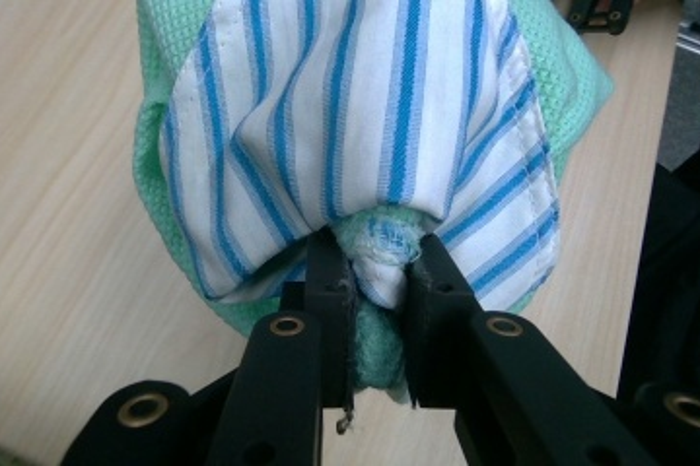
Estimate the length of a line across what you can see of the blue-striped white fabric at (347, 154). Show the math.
Actual size ≈ 8.7 cm
Edge pixels: (162, 154), (547, 154)
Size in the image = 547 - 162 = 385 px
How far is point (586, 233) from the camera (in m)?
0.28
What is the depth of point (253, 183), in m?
0.10
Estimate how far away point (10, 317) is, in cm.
23.9
